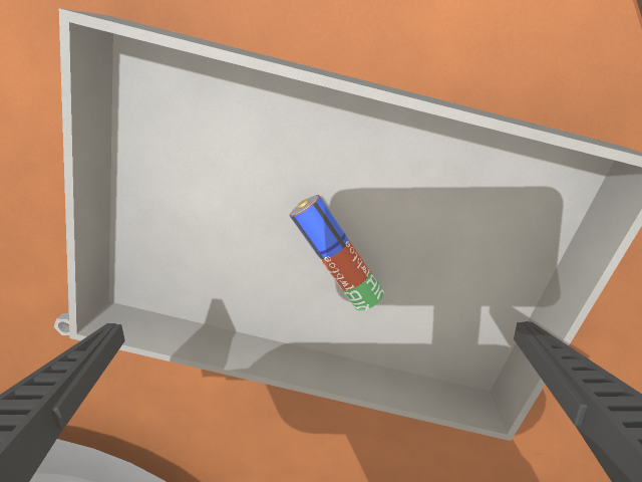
| fingertip closer (the battery at [337, 252] or the tray at [393, 180]) | the battery |
| finger-to-spot at [538, 312] gap | 0.112 m |
| wrist-cam fingertip alignment to the spot at [521, 467] | right: 0.109 m; down: 0.132 m |
